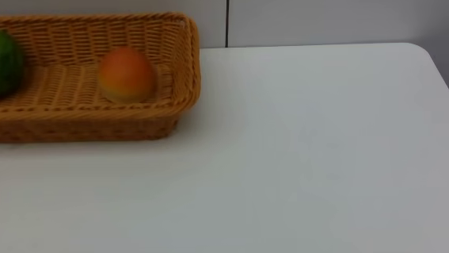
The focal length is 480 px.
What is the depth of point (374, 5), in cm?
63.0
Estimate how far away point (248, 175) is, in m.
0.501
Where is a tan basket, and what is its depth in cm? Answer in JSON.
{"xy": [45, 101], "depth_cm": 58.1}
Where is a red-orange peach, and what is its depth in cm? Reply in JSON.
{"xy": [127, 78], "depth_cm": 54.1}
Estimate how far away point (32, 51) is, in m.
0.620
